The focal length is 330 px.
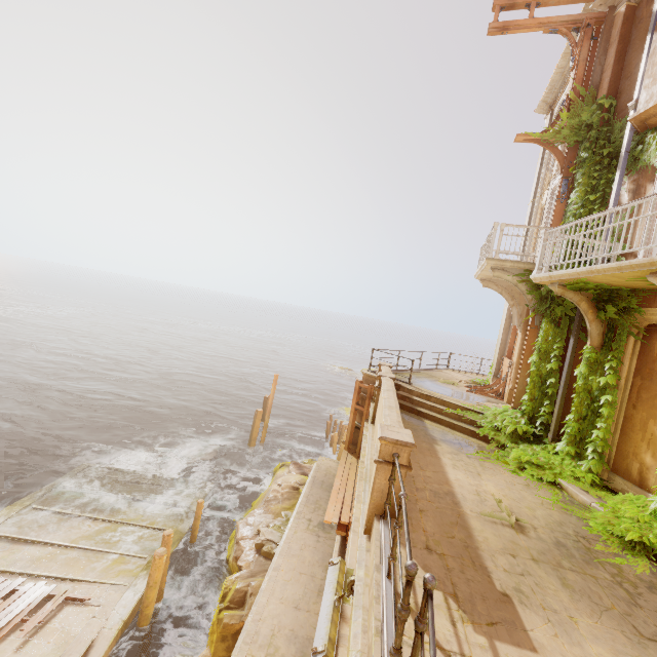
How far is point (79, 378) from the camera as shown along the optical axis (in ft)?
108

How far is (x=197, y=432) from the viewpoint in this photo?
25.5 m

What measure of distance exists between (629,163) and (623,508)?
7.92 meters

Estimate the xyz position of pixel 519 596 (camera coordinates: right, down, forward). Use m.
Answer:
(2.23, 3.13, 3.83)

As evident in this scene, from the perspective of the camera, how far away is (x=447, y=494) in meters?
5.91

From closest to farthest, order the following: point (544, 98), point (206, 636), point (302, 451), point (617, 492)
point (617, 492)
point (206, 636)
point (544, 98)
point (302, 451)

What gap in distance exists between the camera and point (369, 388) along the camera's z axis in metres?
13.1

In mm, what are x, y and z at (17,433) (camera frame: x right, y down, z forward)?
(-19748, 6692, 20891)

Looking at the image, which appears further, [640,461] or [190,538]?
[190,538]

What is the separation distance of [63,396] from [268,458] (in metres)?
19.0

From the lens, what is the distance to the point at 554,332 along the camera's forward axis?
29.9ft

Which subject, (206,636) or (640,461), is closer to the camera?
(640,461)

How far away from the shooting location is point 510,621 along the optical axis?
3471mm

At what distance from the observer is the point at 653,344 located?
6.81m

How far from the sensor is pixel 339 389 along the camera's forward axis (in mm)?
47375

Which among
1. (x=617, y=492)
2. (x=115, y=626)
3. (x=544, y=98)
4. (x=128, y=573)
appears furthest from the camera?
(x=544, y=98)

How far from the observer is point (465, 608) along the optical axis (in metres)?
3.54

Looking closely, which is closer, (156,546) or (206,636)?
(206,636)

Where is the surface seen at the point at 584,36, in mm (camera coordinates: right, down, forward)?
(7456, -8502, 9562)

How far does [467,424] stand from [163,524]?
13.2 meters

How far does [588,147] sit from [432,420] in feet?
29.4

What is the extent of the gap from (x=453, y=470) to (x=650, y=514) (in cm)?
325

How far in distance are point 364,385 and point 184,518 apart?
10160 millimetres
